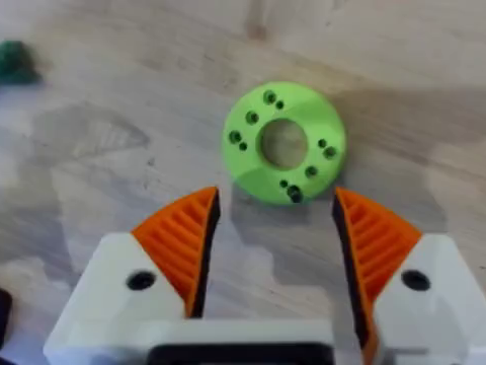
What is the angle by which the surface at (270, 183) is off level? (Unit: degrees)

around 3°

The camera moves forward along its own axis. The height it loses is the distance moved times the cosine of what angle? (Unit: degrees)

around 16°

